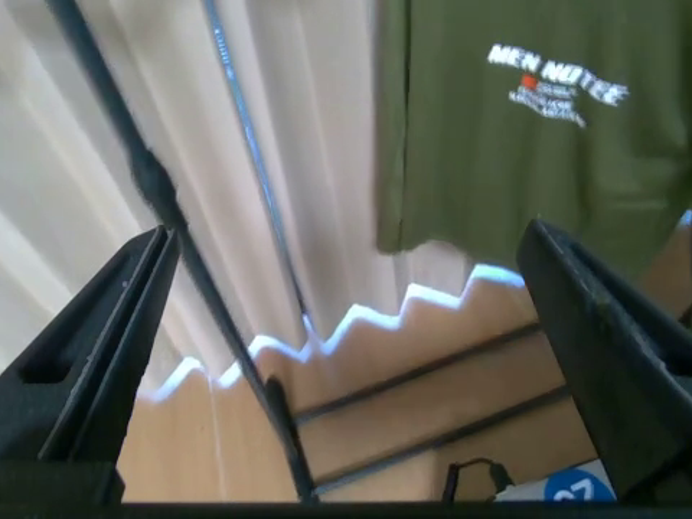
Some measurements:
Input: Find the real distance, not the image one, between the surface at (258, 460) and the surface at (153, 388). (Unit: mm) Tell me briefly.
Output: Best guess: 325mm.
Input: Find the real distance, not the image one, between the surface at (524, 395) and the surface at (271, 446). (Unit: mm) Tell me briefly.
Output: Best guess: 586mm.
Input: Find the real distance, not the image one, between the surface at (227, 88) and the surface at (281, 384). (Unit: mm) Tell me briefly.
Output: Best guess: 765mm.
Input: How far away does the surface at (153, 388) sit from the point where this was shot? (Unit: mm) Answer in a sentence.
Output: It's about 1136mm away.
